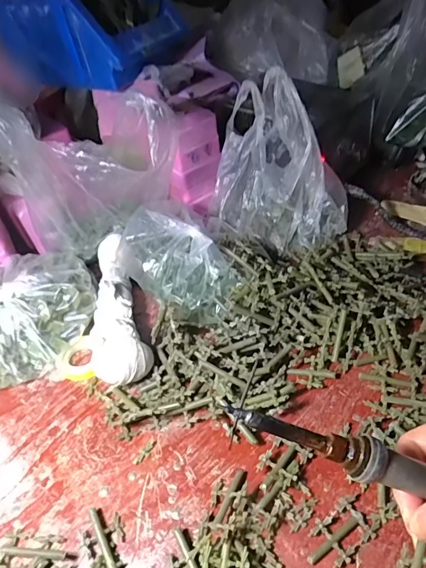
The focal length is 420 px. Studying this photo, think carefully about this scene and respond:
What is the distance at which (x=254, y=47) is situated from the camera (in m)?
0.56

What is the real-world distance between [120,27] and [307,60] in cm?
25.0

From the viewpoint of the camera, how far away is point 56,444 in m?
0.32

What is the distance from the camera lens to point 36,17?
0.46m

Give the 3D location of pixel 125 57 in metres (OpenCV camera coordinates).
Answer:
(-0.079, -0.208, 0.440)

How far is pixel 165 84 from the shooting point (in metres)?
0.50

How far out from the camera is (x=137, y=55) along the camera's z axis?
45.3 centimetres

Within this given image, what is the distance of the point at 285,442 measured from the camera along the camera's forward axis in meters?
0.29

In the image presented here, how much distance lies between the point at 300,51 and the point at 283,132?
246 millimetres

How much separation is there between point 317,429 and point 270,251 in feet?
0.63

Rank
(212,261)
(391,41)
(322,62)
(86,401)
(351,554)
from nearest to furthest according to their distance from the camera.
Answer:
(351,554), (86,401), (212,261), (391,41), (322,62)

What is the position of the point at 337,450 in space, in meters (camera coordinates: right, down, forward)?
(0.061, 0.081, 0.190)

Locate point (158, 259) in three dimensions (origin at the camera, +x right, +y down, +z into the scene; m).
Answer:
(-0.045, -0.018, 0.374)

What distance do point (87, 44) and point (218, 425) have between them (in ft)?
1.23

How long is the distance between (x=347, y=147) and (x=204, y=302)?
0.815 feet

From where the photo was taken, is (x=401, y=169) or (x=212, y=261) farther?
(x=401, y=169)

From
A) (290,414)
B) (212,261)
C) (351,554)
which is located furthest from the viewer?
(212,261)

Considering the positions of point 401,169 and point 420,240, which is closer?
point 420,240

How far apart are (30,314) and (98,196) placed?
12.1 cm

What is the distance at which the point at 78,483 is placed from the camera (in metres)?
0.29

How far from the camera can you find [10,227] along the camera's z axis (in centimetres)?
47.2

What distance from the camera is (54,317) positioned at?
0.38m

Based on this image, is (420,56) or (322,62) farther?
(322,62)
